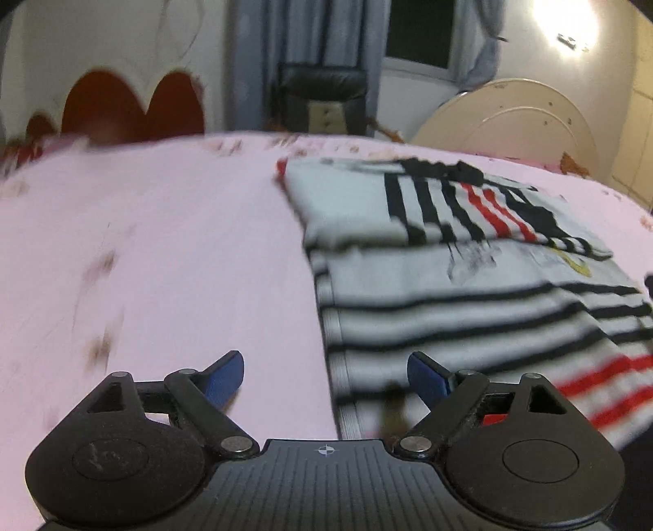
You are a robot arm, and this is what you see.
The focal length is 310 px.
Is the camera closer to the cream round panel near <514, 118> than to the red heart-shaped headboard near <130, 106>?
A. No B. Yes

A. No

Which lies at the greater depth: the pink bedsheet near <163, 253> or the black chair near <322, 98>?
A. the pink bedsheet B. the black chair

B. the black chair

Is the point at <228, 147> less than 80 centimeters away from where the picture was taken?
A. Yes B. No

A. Yes

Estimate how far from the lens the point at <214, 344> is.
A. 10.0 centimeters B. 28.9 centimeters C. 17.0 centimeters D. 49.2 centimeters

C. 17.0 centimeters

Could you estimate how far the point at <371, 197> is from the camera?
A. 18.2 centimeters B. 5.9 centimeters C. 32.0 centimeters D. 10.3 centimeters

C. 32.0 centimeters

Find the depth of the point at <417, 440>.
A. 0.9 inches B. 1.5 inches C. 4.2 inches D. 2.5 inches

D. 2.5 inches

